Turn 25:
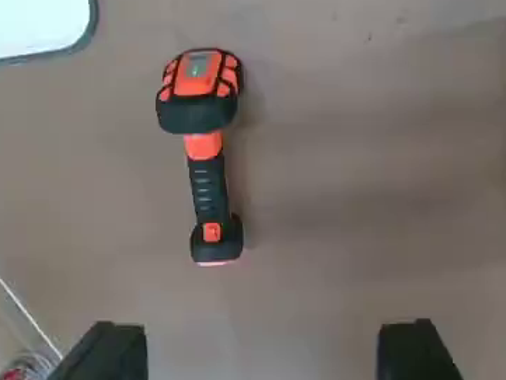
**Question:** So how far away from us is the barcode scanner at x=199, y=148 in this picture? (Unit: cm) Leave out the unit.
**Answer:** 47.4

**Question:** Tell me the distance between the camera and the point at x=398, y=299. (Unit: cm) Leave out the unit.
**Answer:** 57.8

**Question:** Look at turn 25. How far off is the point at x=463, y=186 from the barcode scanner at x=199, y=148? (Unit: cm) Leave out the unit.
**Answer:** 26.9

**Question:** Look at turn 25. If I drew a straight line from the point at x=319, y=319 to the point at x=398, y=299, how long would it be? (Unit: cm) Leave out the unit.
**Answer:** 8.9

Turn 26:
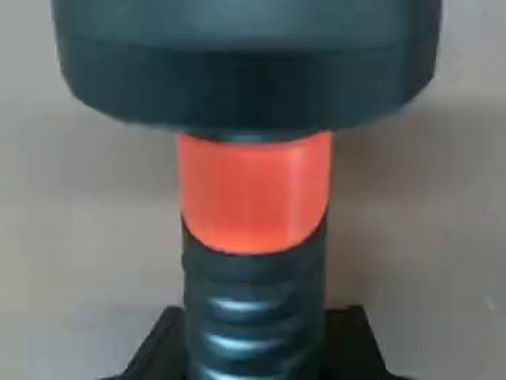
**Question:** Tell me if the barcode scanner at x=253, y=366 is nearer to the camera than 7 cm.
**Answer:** nope

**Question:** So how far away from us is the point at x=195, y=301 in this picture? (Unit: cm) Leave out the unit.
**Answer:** 10.4

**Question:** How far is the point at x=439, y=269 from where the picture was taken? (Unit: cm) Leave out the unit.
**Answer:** 17.8

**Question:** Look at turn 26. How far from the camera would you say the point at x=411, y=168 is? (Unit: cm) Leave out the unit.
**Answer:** 17.1

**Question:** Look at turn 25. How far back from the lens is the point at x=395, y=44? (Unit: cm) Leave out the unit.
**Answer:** 50.6

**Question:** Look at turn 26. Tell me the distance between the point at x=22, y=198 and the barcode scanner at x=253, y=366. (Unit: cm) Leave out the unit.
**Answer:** 11.9

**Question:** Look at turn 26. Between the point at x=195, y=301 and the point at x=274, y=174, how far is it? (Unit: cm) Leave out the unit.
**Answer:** 3.1

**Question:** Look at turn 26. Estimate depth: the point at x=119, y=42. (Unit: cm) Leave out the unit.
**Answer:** 7.4

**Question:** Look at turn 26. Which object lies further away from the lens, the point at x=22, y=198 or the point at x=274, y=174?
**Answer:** point at x=22, y=198

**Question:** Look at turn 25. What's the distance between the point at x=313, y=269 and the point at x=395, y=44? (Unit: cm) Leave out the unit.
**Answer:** 24.7

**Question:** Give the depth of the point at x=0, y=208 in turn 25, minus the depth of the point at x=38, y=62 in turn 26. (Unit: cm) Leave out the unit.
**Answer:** 42.0

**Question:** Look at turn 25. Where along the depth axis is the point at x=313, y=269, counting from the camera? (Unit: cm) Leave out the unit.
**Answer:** 57.9

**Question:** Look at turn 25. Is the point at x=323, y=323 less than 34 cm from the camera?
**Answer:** nope

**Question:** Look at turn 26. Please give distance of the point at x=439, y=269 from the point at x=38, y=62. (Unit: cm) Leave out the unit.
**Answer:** 14.7

